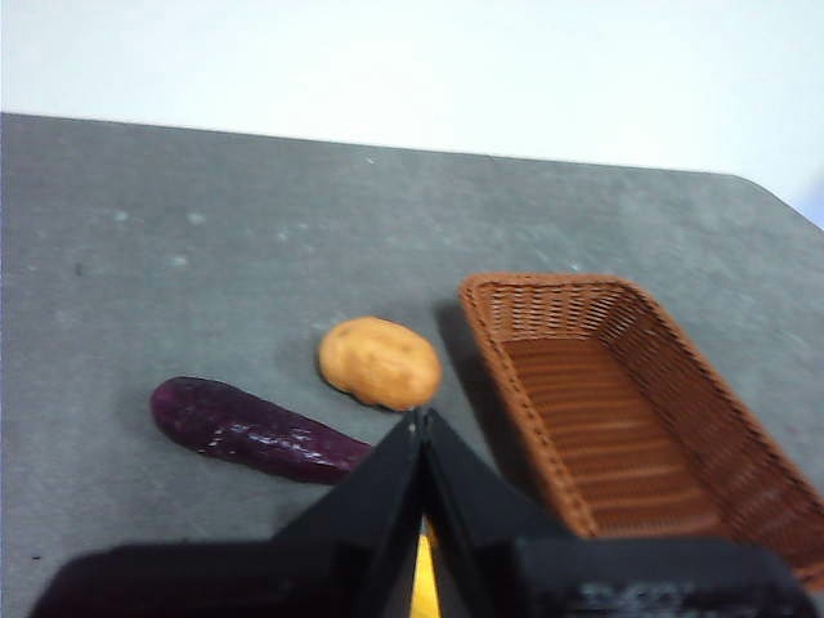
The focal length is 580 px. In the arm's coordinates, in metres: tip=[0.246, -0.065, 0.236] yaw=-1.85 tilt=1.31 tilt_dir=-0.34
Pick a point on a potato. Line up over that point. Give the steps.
Potato: pixel (379, 362)
Where the gripper would land: below the image
Offset right in the image ~ 0.011 m
Offset up in the image ~ 0.219 m
Image right, in the arm's axes = (cos(yaw), sin(yaw)) = (cos(-1.85), sin(-1.85)) = (-0.276, -0.961)
Image up, in the arm's axes = (-sin(yaw), cos(yaw)) = (0.961, -0.276)
Move = offset right * image right + offset up * image up = 0.011 * (-0.276, -0.961) + 0.219 * (0.961, -0.276) = (0.207, -0.071) m
Goal = tip + move = (0.246, -0.065) + (0.207, -0.071) = (0.453, -0.136) m
Length of the move = sqrt(0.207**2 + (-0.071)**2) = 0.219 m
Lined up already (within 0.02 m)? 0.219 >= 0.02, so no
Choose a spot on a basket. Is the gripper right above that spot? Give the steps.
Basket: pixel (617, 401)
Where the gripper would land: below the image
Offset right in the image ~ 0.224 m
Offset up in the image ~ 0.270 m
Image right, in the arm's axes = (cos(yaw), sin(yaw)) = (cos(-1.85), sin(-1.85)) = (-0.276, -0.961)
Image up, in the arm's axes = (-sin(yaw), cos(yaw)) = (0.961, -0.276)
Move = offset right * image right + offset up * image up = 0.224 * (-0.276, -0.961) + 0.270 * (0.961, -0.276) = (0.198, -0.290) m
Goal = tip + move = (0.246, -0.065) + (0.198, -0.290) = (0.444, -0.355) m
Length of the move = sqrt(0.198**2 + (-0.290)**2) = 0.351 m
Lined up (within 0.02 m)? 0.351 >= 0.02, so no
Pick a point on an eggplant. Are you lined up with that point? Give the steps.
Eggplant: pixel (250, 430)
Where the gripper would land: below the image
Offset right in the image ~ -0.062 m
Offset up in the image ~ 0.157 m
Image right, in the arm's axes = (cos(yaw), sin(yaw)) = (cos(-1.85), sin(-1.85)) = (-0.276, -0.961)
Image up, in the arm's axes = (-sin(yaw), cos(yaw)) = (0.961, -0.276)
Move = offset right * image right + offset up * image up = -0.062 * (-0.276, -0.961) + 0.157 * (0.961, -0.276) = (0.168, 0.016) m
Goal = tip + move = (0.246, -0.065) + (0.168, 0.016) = (0.414, -0.049) m
Length of the move = sqrt(0.168**2 + 0.016**2) = 0.169 m
Lined up (within 0.02 m)? 0.169 >= 0.02, so no
